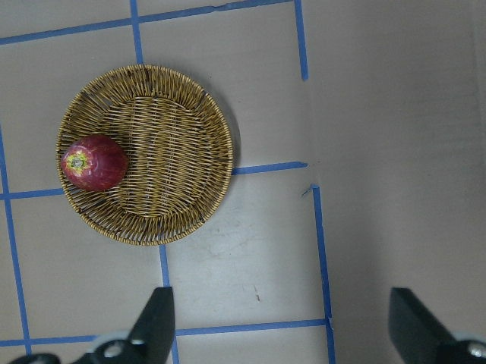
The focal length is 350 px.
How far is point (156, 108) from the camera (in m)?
0.52
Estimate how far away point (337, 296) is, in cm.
52.0
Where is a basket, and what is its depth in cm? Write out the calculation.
Location: (169, 127)
Edge pixels: (144, 65), (144, 245)
Size in the image = 245 - 65 = 180 px
Physical size: about 25.0 cm
Distance = focal length * physical size / size in the image = 350 * 25.0 / 180 = 48.6 cm
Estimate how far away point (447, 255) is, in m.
0.51
